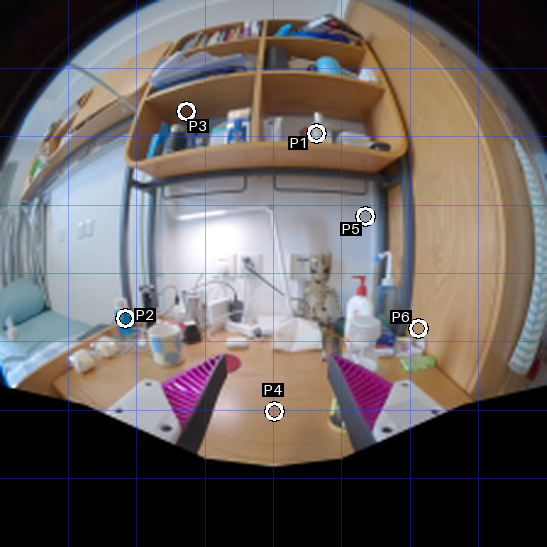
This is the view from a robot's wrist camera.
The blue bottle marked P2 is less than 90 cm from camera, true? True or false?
True
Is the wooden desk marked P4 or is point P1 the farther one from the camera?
point P1
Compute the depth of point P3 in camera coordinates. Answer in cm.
55.2
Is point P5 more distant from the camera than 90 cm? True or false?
False
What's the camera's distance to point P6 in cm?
50.7
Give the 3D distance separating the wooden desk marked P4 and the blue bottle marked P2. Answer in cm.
53.4
